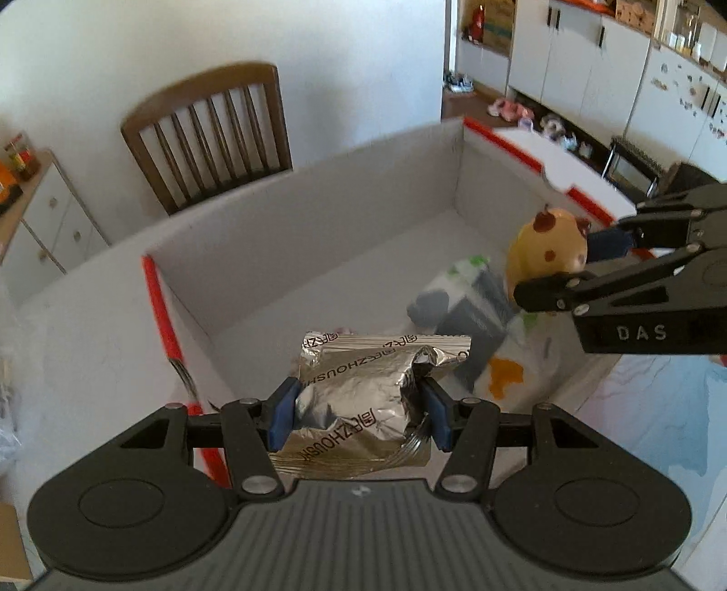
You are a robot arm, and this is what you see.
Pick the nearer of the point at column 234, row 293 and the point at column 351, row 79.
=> the point at column 234, row 293
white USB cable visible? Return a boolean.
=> false
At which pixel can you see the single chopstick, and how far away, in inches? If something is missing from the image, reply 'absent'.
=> absent
